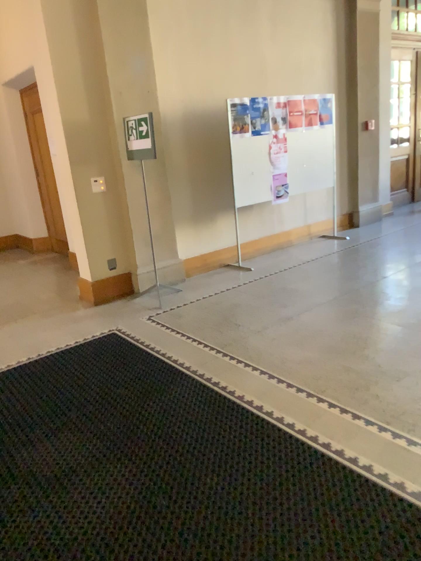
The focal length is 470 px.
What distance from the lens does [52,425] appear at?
276cm

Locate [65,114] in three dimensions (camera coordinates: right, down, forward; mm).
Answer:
(-1355, -1513, 4391)

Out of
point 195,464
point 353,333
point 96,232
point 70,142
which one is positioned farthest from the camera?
point 96,232

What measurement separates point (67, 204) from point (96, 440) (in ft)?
8.96

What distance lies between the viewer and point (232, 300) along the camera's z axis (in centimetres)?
454

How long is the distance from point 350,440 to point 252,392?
2.33ft

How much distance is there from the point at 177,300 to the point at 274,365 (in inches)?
67.3

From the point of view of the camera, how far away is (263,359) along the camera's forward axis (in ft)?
10.9

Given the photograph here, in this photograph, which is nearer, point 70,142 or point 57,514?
point 57,514

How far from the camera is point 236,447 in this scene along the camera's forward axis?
7.91 feet

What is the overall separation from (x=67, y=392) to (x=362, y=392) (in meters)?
1.88

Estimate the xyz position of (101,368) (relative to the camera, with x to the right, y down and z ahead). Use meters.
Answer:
(-0.80, 0.69, 3.43)

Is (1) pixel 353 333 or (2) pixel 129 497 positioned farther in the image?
(1) pixel 353 333

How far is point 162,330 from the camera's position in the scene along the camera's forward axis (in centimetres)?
400

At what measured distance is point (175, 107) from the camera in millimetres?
4957

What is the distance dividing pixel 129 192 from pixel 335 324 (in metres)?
2.45

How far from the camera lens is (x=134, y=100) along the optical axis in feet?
15.2

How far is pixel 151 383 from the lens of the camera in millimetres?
3139

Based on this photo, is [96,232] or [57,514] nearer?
[57,514]

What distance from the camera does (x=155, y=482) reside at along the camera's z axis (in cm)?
221

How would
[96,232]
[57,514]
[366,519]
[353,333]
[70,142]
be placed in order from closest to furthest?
1. [366,519]
2. [57,514]
3. [353,333]
4. [70,142]
5. [96,232]

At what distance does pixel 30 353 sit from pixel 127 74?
2781 mm

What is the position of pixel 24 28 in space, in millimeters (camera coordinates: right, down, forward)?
(-1827, -2424, 4590)
